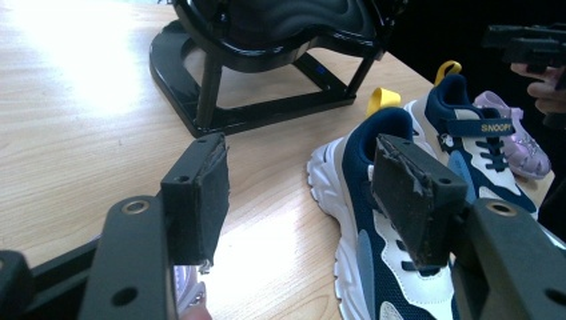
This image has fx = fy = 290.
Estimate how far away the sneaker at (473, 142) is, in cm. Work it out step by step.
Physical span ≈ 18.0 cm
Endpoints: (430, 94), (537, 215)
Span in the image = √((537 - 430)² + (215 - 94)²) = 162 px
Distance = focal length · physical span / span in the image = 290 · 18.0 / 162 = 32.2 cm
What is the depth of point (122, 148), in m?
0.26
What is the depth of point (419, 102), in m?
0.40
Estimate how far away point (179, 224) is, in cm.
7.7
